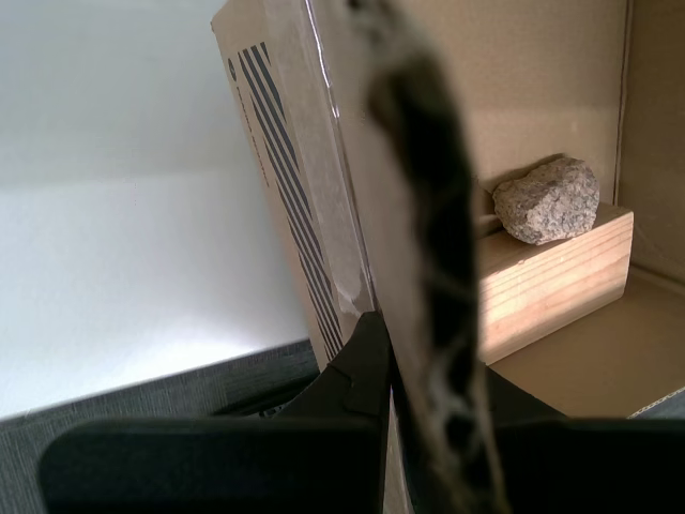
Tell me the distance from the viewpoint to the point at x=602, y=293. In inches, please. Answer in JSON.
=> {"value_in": 10.0}
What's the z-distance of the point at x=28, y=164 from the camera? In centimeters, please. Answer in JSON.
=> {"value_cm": 21.7}
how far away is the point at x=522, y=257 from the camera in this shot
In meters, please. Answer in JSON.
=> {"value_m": 0.215}
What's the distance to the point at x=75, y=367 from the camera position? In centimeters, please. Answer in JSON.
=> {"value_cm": 25.3}
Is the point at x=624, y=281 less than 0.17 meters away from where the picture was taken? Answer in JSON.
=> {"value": false}
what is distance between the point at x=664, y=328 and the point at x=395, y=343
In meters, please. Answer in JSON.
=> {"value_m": 0.230}
